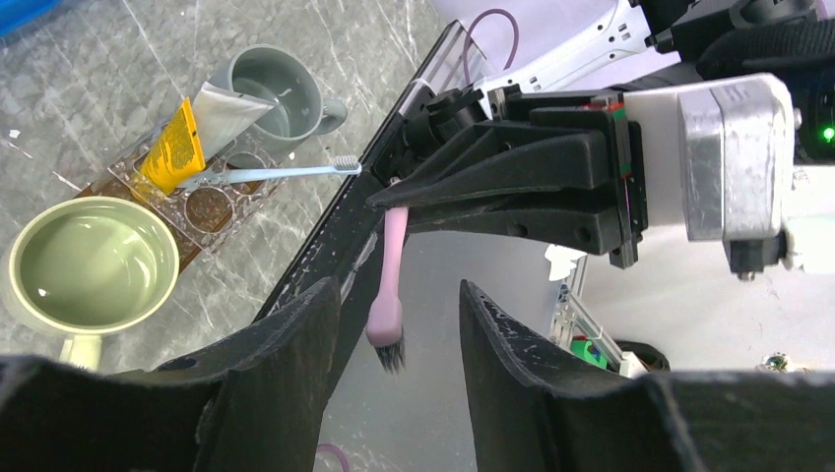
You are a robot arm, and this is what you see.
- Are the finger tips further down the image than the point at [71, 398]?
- No.
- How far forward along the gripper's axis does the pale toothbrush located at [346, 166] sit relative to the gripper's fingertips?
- Ignoring sideways offset, the pale toothbrush located at [346, 166] is ahead of the fingertips along the gripper's axis by 183 millimetres.
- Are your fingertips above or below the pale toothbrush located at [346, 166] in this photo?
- The fingertips appear below the pale toothbrush located at [346, 166] in the photo.
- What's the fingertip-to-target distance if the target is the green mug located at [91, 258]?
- The separation between the fingertips and the green mug located at [91, 258] measures 319 millimetres.
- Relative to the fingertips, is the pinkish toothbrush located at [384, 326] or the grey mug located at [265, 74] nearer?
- In the comparison of the pinkish toothbrush located at [384, 326] and the grey mug located at [265, 74], the gripper's nearest is the pinkish toothbrush.
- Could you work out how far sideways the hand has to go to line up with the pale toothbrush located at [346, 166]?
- Centering the tool tip on the pale toothbrush located at [346, 166] calls for a sideways translation of 53 millimetres to the left.
